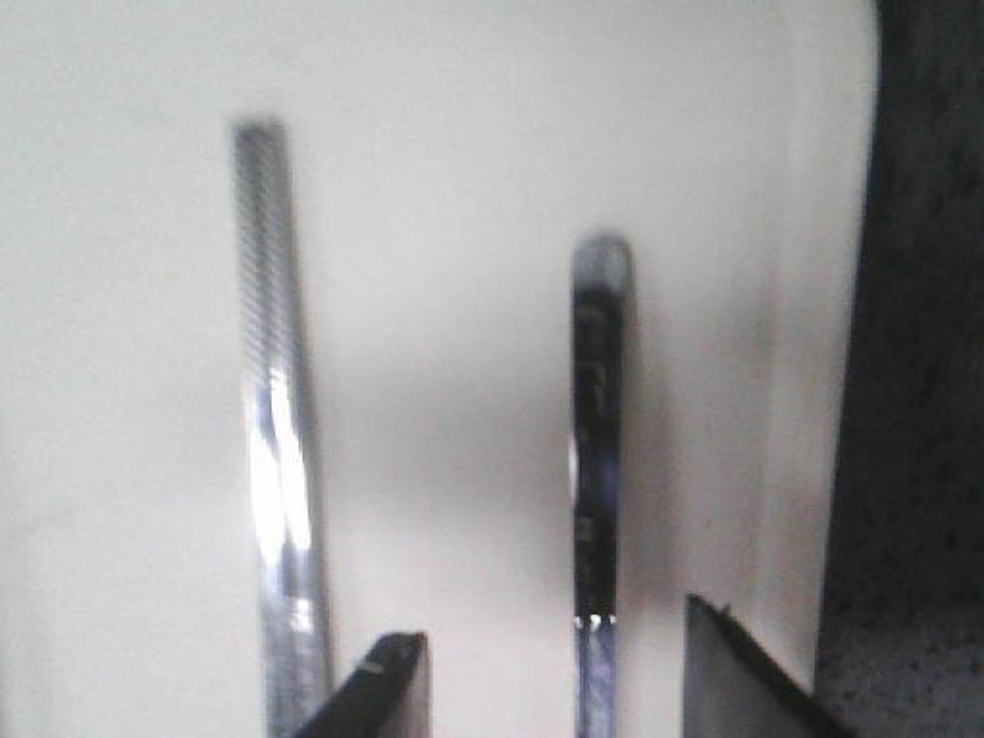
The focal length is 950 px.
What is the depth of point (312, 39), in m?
0.143
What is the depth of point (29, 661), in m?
0.178
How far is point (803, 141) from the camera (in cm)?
13.8
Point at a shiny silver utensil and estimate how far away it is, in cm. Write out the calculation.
Location: (276, 394)
Edge pixels: (249, 437), (309, 433)
Size in pixels = √((309 - 249)² + (437 - 433)²) = 60 px
Physical size ≈ 1.0 cm
Depth = focal length × physical size / size in pixels = 950 × 1.0 / 60 = 15.8 cm
